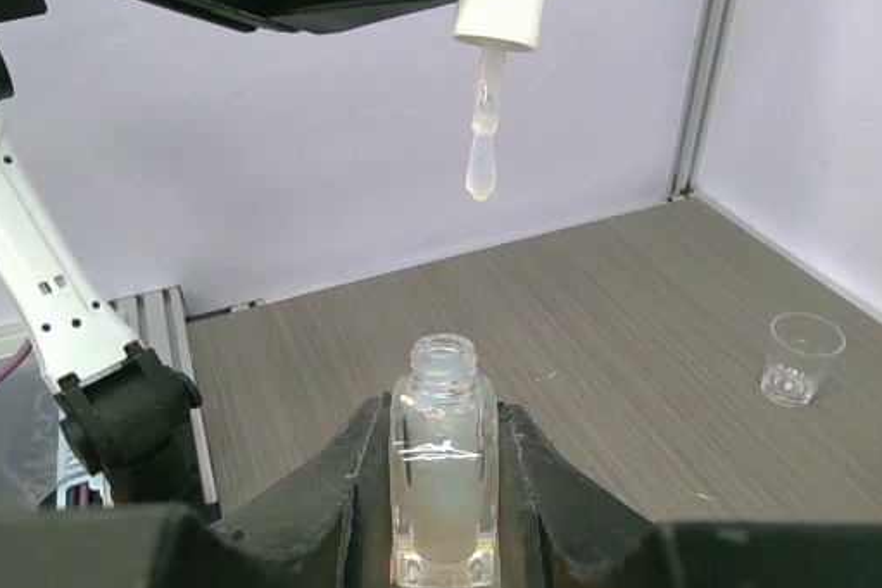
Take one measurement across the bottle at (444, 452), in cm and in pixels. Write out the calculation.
Actual span ≈ 5.2 cm
Edge pixels: (444, 335), (444, 587)
Span in the image = 587 − 335 = 252 px
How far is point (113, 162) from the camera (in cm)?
69.8
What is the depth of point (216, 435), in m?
0.624
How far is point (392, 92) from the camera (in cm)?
76.8
